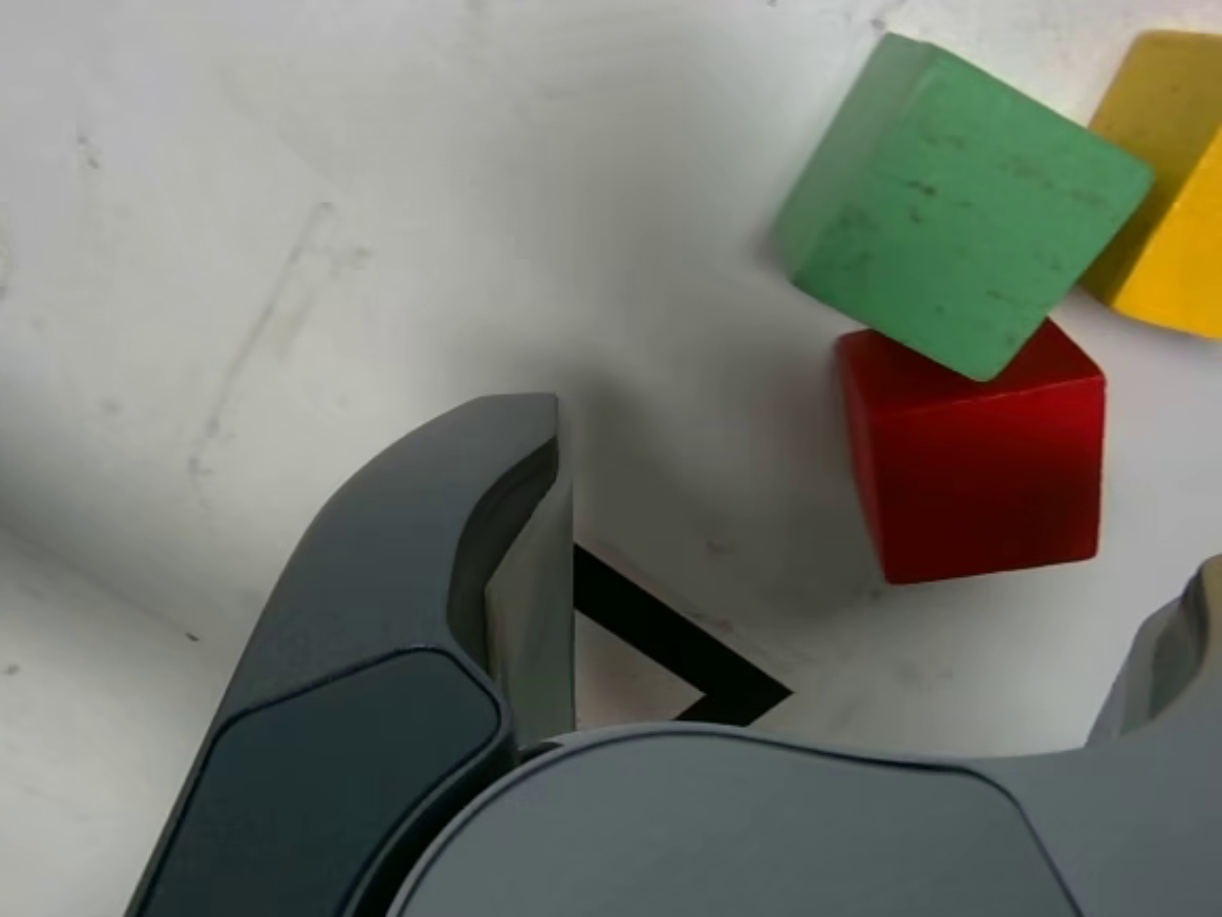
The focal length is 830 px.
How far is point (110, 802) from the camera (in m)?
0.321
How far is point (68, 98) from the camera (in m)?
0.174
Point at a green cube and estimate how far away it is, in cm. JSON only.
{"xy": [953, 205], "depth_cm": 12.6}
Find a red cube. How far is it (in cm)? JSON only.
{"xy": [976, 473], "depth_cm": 14.9}
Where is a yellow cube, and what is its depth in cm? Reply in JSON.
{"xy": [1159, 272], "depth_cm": 13.4}
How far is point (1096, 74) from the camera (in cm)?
14.6
